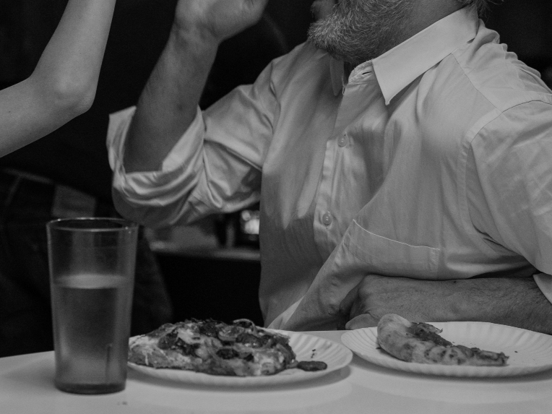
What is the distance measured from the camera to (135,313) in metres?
3.12

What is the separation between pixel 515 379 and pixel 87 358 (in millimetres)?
415

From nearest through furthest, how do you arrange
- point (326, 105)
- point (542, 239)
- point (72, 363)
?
1. point (72, 363)
2. point (542, 239)
3. point (326, 105)

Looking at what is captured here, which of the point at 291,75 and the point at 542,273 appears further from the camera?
the point at 291,75

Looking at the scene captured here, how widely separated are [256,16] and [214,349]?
0.78 metres

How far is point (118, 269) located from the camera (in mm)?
1247

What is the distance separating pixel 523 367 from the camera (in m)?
1.39

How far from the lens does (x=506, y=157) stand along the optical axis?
1789mm

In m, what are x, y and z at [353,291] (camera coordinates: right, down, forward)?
(0.10, 0.11, 1.88)

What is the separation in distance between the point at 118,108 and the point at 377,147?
1394 mm

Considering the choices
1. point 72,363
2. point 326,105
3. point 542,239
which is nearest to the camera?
point 72,363

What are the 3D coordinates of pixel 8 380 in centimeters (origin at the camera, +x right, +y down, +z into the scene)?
(-25, 16, 133)

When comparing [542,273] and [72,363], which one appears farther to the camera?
[542,273]

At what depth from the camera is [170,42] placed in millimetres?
2040

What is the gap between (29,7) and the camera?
429 centimetres

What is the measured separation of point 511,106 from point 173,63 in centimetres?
48

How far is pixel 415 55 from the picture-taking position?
197cm

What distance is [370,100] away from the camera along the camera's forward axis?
2014 millimetres

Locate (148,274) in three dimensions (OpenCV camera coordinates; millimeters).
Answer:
(-280, 148, 3146)

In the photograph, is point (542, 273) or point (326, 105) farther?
point (326, 105)

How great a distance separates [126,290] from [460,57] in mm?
860

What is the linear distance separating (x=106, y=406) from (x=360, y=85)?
90 cm

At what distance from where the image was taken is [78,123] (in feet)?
10.3
